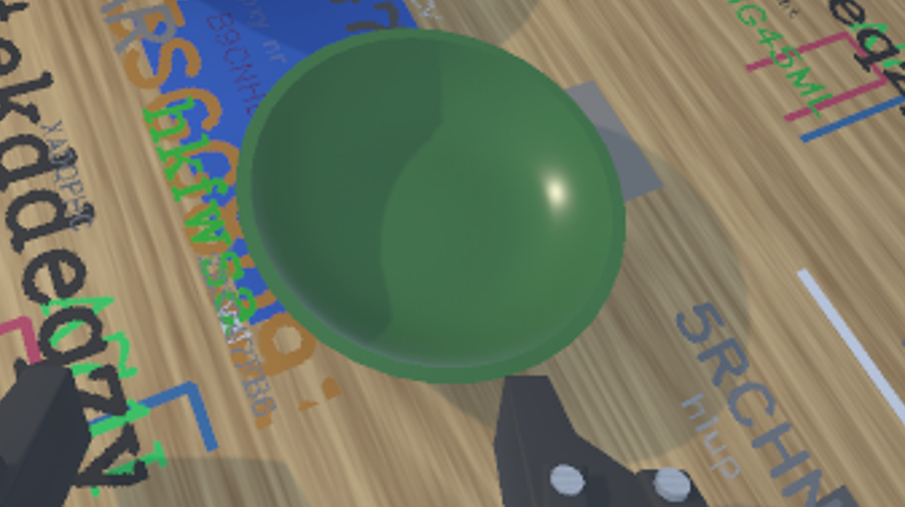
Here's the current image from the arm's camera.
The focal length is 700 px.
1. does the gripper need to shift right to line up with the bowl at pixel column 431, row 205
yes
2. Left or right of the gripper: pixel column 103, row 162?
left
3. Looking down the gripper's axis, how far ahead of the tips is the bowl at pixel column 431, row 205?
about 2.1 inches
